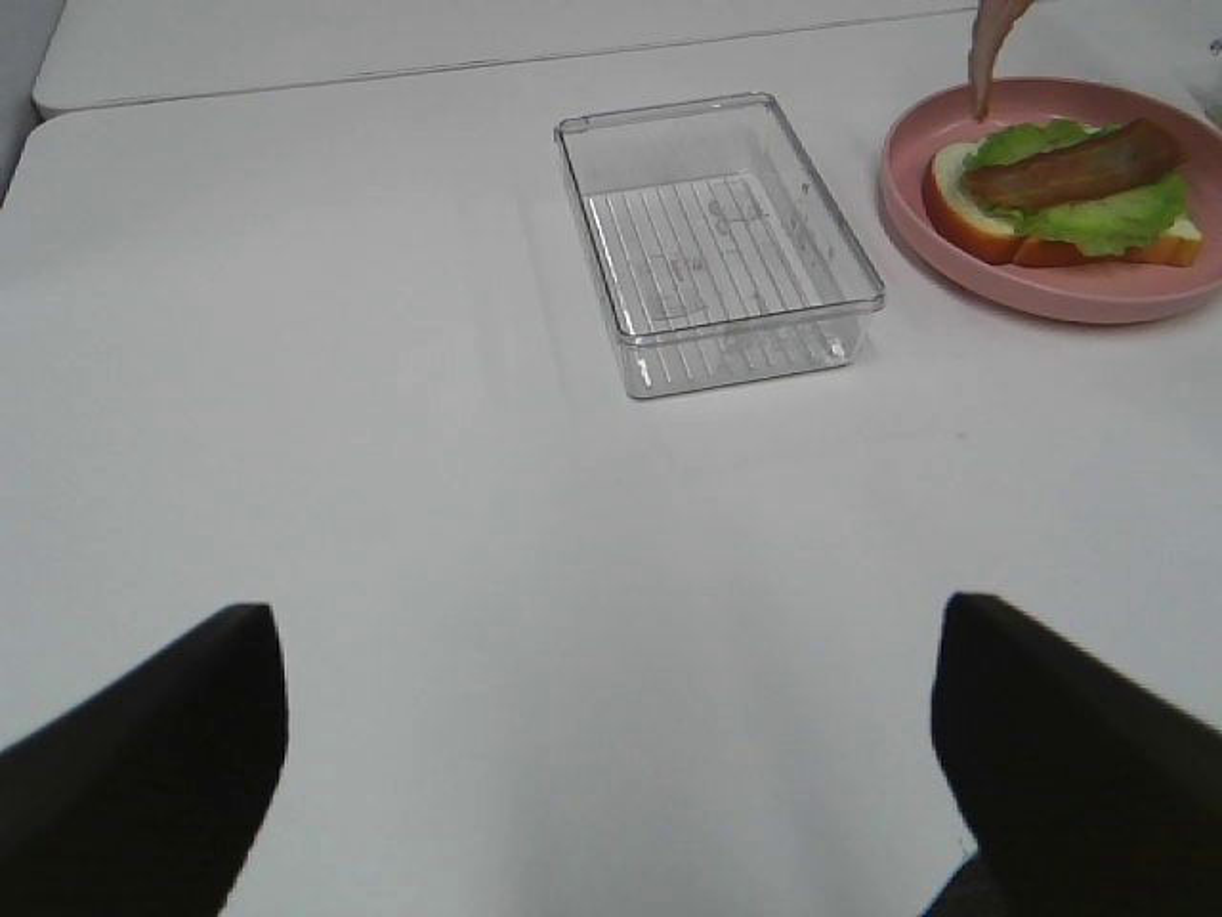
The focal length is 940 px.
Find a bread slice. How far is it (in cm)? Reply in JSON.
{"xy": [986, 237], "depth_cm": 52.2}
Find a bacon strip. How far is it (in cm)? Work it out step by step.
Pixel: (1127, 157)
Edge pixels: (984, 200), (1175, 140)
Span in pixels = sqrt((1175 - 984)^2 + (200 - 140)^2) = 200 px
Real span: about 10.9 cm
Depth = focal length * real span / span in pixels = 940 * 10.9 / 200 = 51.2 cm
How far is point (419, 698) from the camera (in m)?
0.374
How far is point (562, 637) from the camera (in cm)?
39.0
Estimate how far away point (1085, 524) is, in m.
0.423
